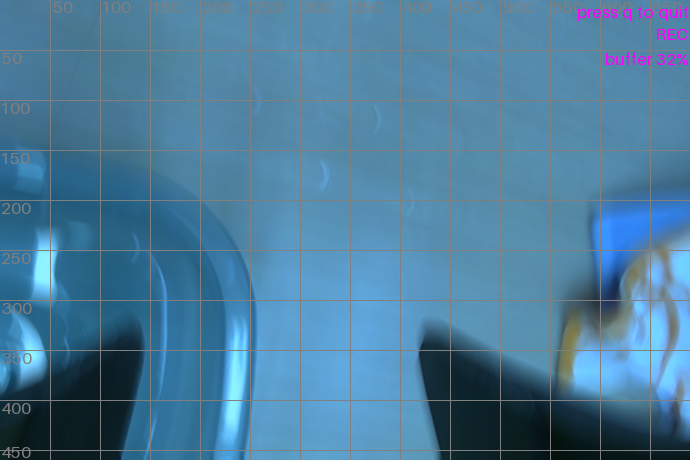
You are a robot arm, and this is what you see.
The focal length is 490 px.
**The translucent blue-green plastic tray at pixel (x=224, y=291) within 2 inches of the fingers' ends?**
No

